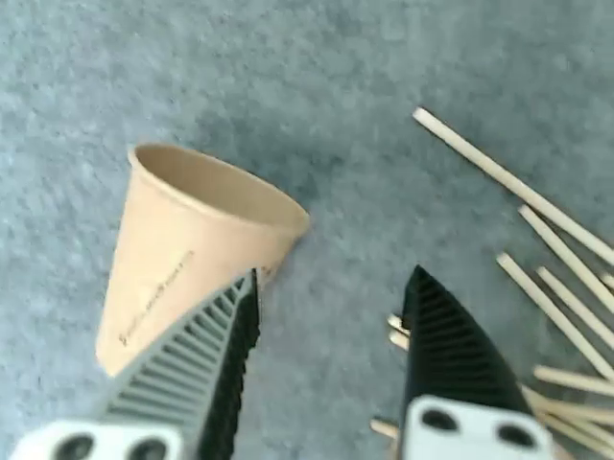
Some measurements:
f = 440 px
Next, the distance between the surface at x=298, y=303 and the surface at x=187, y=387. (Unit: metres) 0.119 metres
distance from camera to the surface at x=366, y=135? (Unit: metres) 0.191 metres
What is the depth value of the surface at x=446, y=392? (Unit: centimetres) 8.4 centimetres
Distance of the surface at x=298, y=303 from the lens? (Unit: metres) 0.204 metres
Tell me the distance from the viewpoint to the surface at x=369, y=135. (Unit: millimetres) 191 millimetres
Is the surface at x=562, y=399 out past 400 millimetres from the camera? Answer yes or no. no
